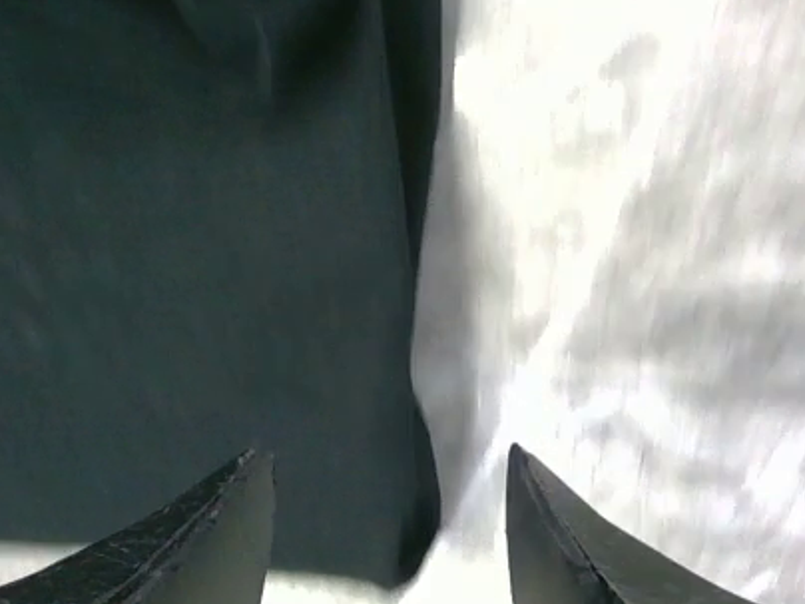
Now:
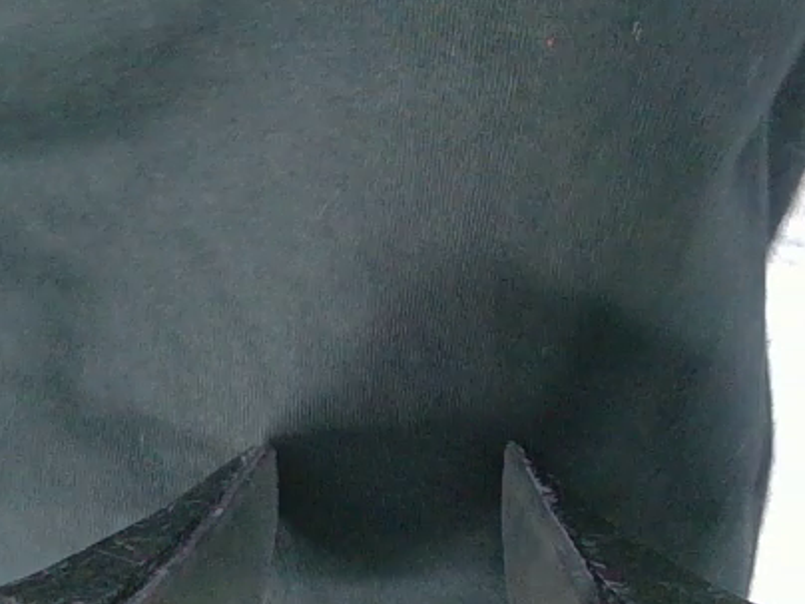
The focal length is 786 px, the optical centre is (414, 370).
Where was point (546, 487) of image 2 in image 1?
on the gripper
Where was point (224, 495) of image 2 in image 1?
on the gripper
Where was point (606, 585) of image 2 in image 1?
on the gripper
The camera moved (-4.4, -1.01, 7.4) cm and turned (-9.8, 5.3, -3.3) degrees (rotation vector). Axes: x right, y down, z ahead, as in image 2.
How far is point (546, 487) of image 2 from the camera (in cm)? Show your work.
Match in image 1: it moves with the camera, so can't triangulate
Depth by eye ≈ 11.9 cm
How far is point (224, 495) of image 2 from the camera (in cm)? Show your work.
Match in image 1: it moves with the camera, so can't triangulate
Depth by eye ≈ 11.7 cm
